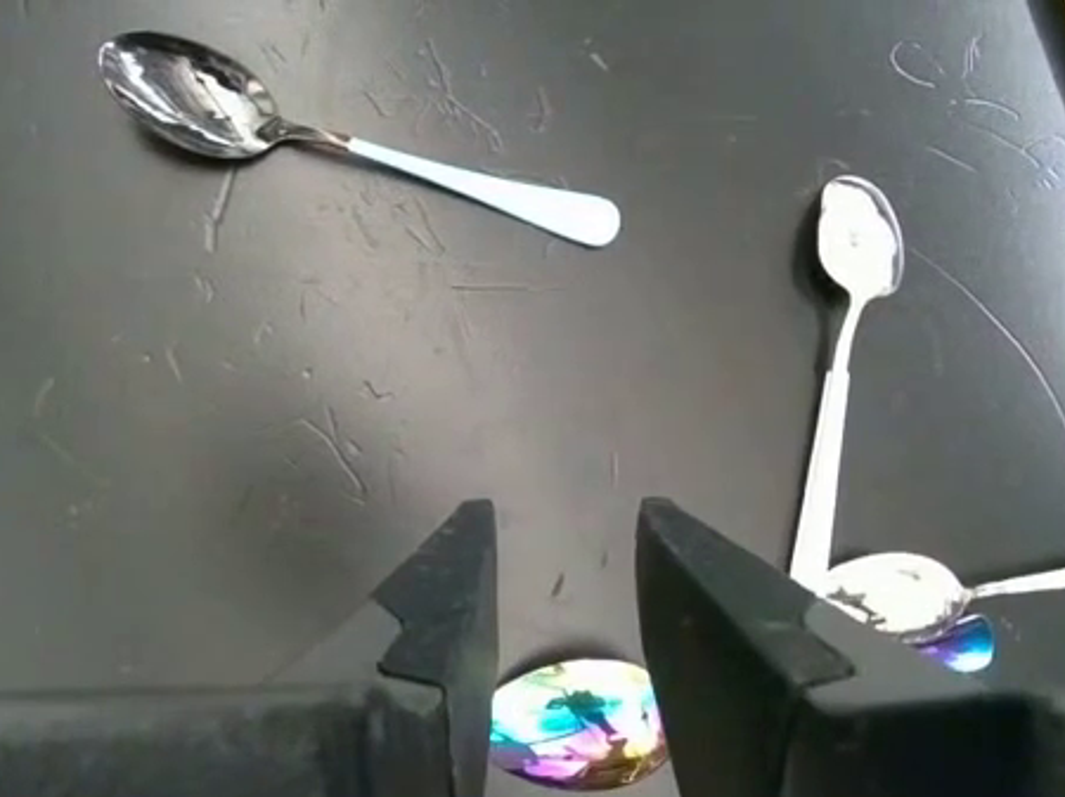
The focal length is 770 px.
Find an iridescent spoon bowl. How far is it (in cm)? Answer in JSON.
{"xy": [578, 715], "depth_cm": 25.3}
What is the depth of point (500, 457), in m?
0.262
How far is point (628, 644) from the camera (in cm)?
26.7
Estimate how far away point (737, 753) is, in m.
0.073
